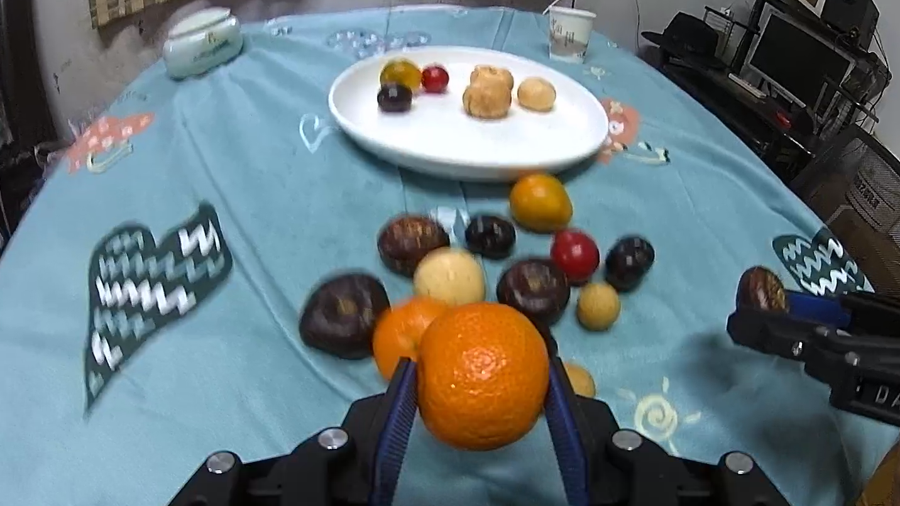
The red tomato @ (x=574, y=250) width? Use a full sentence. The true width of the red tomato @ (x=574, y=250) is 32 mm.
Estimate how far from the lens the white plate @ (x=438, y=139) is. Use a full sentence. From the viewpoint of this photo, the white plate @ (x=438, y=139) is 310 mm away.
